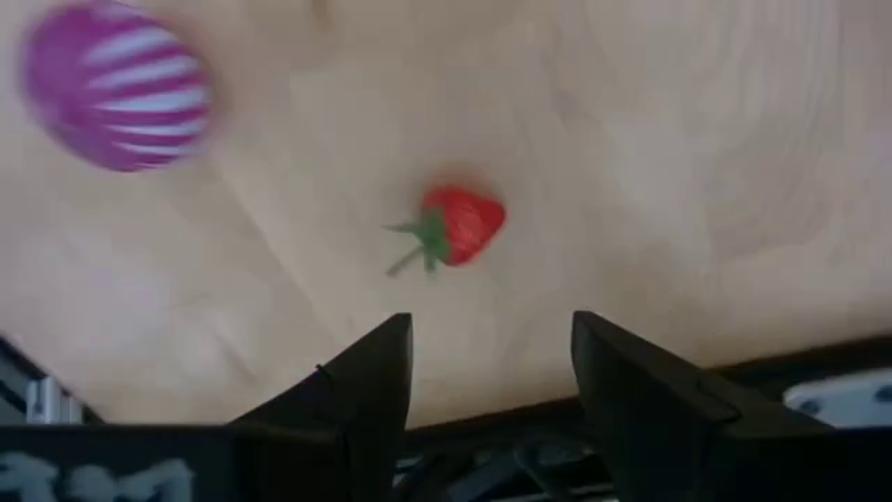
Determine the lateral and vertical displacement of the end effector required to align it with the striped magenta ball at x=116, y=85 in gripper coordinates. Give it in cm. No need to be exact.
left 11 centimeters, then up 6 centimeters
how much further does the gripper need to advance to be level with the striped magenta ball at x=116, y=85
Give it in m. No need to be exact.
about 0.05 meters
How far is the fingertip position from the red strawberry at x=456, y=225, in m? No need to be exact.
about 0.07 meters
